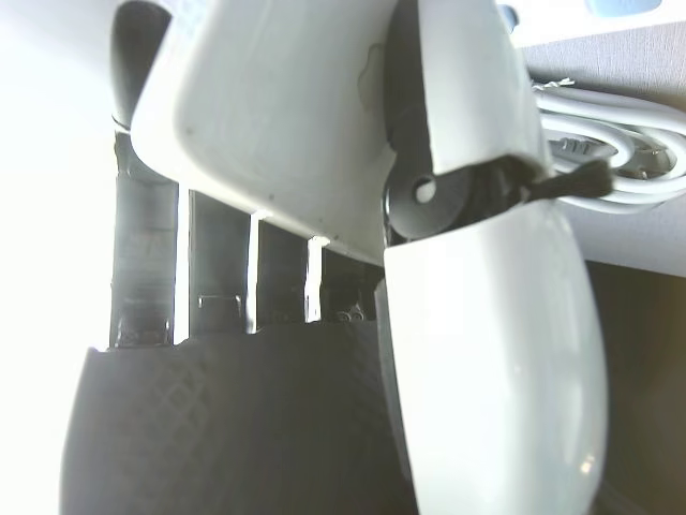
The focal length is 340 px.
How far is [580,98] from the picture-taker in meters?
0.162

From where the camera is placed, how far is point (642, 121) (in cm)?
15.6

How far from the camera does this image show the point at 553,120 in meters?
0.168

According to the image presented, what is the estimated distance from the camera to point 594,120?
163 mm
